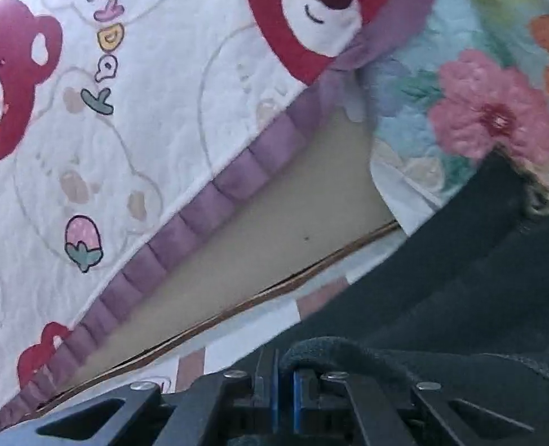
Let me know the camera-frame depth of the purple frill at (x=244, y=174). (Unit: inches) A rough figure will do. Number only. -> 18
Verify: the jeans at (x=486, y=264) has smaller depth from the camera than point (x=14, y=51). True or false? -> True
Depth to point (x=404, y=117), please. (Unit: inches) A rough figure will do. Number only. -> 17
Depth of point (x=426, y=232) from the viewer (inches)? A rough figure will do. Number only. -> 16
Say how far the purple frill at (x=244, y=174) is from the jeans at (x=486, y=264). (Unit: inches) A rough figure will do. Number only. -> 10
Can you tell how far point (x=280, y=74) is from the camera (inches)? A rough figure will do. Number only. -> 16
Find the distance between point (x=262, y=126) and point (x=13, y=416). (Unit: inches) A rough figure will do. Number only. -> 28
